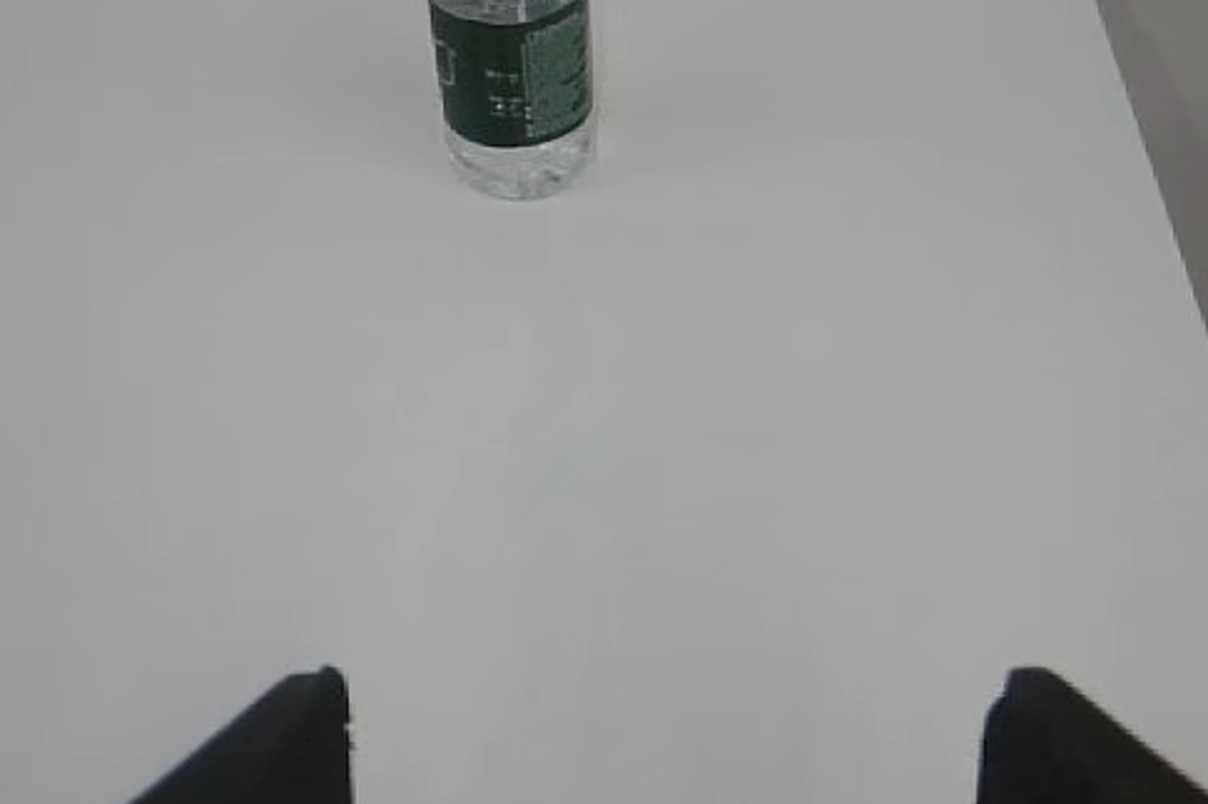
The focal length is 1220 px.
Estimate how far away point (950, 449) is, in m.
0.416
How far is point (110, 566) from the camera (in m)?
0.375
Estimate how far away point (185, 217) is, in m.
0.475
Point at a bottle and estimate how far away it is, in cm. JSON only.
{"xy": [514, 43], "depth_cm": 43.5}
